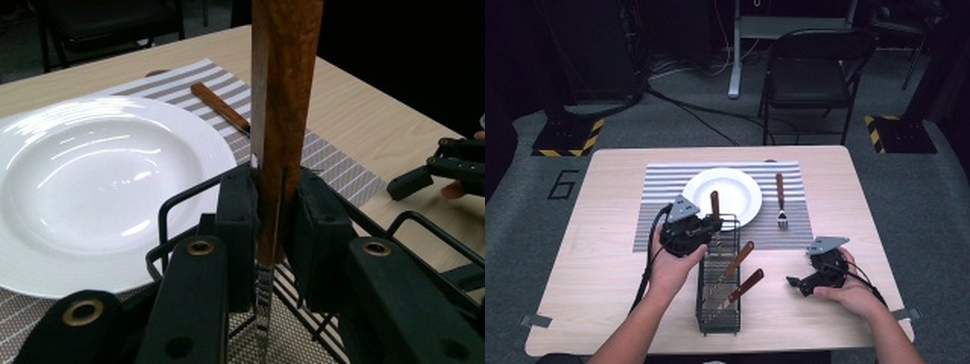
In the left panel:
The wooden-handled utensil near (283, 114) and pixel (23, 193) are 25.8 centimeters apart.
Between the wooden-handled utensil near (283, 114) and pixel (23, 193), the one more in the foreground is the wooden-handled utensil near (283, 114).
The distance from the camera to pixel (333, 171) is 34.0 centimeters.
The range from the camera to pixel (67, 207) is 26.4 centimeters.
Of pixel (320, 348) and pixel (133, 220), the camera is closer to pixel (320, 348).
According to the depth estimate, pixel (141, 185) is 28.8 centimeters from the camera.
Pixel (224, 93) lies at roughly 41.7 centimeters from the camera.
